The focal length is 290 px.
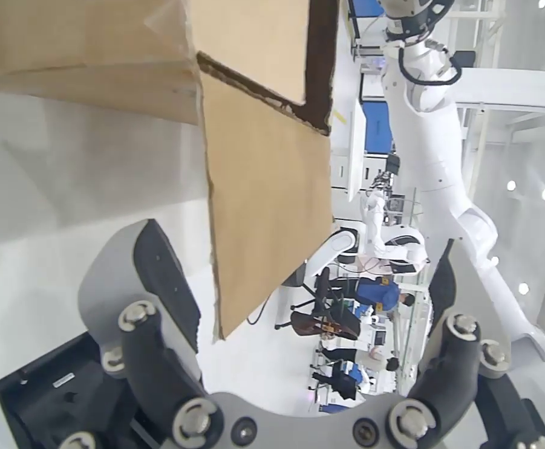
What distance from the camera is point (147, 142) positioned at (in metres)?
0.313

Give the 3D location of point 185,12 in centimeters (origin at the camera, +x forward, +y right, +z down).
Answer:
(10.8, -3.2, -7.8)

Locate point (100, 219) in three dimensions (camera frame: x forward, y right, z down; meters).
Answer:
(0.269, -0.153, -0.004)

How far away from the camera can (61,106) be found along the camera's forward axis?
0.230m

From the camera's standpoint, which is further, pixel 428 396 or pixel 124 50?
pixel 124 50

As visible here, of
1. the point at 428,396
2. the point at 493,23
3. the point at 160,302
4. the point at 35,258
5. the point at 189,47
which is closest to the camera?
the point at 428,396

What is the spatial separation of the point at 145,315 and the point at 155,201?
0.270 m

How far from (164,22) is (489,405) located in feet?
0.540

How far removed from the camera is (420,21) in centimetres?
35.0

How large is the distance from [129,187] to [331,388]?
15.647 ft

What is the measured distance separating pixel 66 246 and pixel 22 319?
60 mm

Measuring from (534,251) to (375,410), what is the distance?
6711 millimetres

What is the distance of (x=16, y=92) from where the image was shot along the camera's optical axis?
19.3 centimetres

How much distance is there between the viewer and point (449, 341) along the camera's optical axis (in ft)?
0.234

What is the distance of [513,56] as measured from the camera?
15.320 ft

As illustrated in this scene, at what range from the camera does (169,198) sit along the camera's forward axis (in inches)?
13.82

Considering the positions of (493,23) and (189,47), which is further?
(493,23)

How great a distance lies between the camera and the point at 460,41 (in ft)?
16.226

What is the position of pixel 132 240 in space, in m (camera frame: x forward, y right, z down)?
(0.098, -0.046, 0.005)

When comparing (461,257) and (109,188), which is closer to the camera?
(461,257)

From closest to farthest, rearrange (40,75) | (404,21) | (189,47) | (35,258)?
(189,47) → (40,75) → (35,258) → (404,21)

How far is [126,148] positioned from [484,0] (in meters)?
6.845

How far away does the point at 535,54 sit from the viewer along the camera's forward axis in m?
4.277
